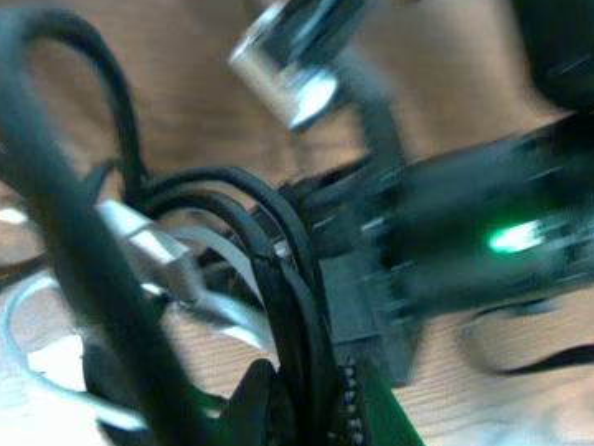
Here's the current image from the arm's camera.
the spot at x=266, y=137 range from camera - 34.1cm
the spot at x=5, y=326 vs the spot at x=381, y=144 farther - the spot at x=5, y=326
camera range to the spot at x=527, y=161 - 16.0cm
